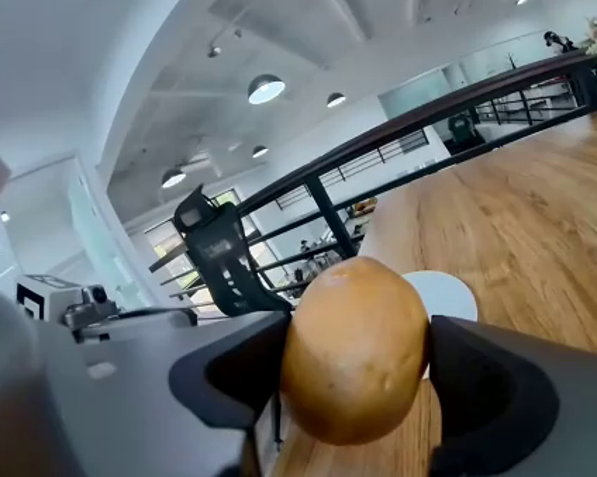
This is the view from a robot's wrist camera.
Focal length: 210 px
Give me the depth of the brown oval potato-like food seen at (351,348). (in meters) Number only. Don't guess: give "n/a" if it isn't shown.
0.072

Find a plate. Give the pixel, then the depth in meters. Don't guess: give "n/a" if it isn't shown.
(449,294), 0.202 m

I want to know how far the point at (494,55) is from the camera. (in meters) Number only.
2.479

